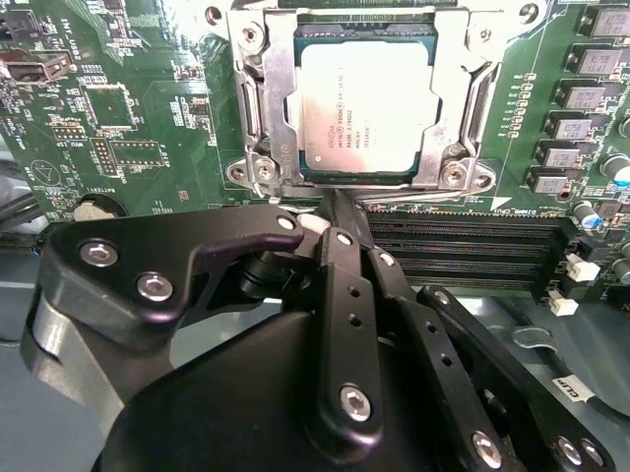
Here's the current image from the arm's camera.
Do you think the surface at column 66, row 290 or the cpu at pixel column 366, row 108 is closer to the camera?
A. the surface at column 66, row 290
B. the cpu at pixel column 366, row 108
A
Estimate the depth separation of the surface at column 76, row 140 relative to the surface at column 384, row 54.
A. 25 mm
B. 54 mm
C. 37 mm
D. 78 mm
C
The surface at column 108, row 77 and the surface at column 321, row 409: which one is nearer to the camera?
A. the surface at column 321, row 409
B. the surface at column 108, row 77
A
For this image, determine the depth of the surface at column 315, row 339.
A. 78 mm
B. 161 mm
A
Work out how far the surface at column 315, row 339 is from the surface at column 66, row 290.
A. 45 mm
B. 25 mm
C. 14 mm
A
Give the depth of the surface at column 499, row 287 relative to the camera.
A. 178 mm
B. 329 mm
A
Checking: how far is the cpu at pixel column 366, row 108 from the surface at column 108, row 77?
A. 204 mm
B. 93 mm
B
